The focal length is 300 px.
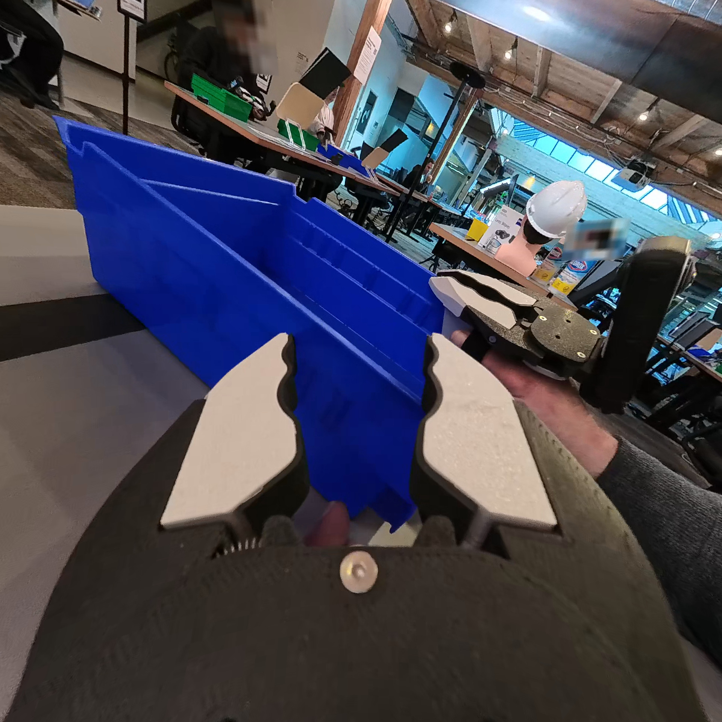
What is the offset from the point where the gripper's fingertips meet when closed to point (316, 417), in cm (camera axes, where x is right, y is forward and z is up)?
(-2.2, 1.1, -3.9)

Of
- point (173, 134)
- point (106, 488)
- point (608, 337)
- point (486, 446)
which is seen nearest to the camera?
point (486, 446)

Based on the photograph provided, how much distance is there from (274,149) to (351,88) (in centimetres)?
265.7

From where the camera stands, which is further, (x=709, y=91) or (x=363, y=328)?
(x=709, y=91)

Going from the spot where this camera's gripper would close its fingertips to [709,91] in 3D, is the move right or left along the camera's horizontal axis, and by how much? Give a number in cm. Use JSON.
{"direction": "right", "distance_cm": 298.1}

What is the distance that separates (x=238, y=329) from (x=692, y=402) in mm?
4621

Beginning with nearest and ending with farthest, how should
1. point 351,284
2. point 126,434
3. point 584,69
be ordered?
point 126,434 → point 351,284 → point 584,69

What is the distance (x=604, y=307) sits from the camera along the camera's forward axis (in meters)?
4.55

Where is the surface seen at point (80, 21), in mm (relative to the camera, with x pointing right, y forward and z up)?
(-2983, 3223, 3615)

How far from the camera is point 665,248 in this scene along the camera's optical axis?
174 millimetres

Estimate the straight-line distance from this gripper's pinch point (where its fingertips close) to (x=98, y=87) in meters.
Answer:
5.51

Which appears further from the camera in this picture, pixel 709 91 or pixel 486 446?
pixel 709 91

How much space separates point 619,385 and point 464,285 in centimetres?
14.4

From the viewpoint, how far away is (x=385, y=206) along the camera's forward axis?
3.86 meters

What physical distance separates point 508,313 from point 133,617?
27.6 centimetres

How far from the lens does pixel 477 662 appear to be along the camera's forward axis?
0.04m

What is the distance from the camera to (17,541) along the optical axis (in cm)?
11.4

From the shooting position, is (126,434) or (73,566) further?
(126,434)

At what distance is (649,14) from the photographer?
2573mm

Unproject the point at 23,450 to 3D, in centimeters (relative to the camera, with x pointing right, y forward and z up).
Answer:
(-15.1, 13.6, -4.0)

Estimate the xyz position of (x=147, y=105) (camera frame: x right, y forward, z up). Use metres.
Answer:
(-2.817, 3.998, 3.373)

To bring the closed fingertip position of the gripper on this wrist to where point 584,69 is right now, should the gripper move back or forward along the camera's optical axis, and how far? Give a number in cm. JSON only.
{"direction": "forward", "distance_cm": 442.0}

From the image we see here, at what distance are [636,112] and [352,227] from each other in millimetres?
7228

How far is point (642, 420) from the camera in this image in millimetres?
3359

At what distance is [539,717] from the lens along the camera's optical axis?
0.04 meters

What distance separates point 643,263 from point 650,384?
4729mm

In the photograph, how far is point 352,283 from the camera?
33.3cm
